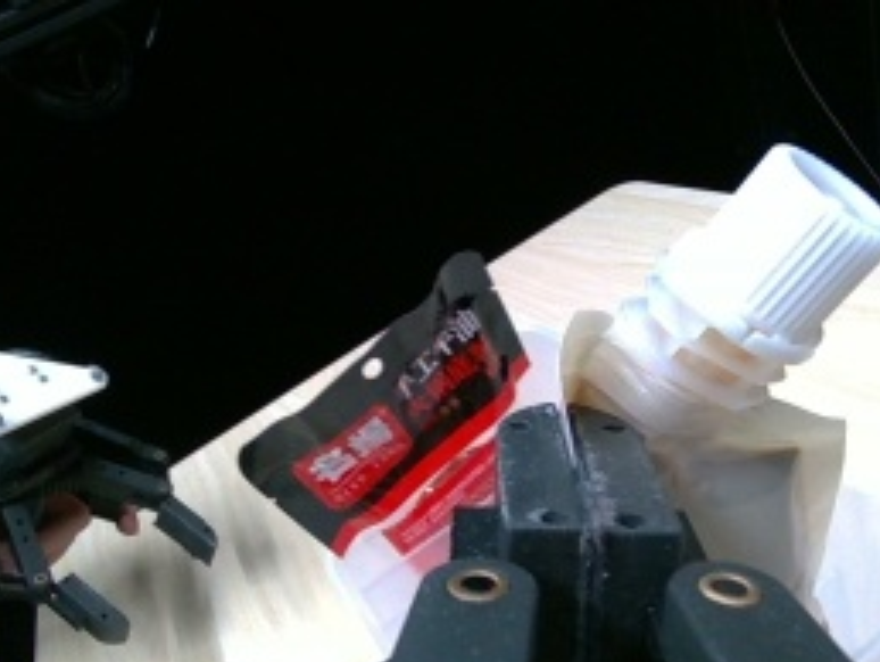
Suppose I rotate this shot 90° counterclockwise to make it portrait. Will the red packet @ (x=404, y=418) sit higher or lower in the frame than the pouch?
Lower
Which side of the red packet @ (x=404, y=418) is the inner side, facing the pouch, in the image, left or right?
Right
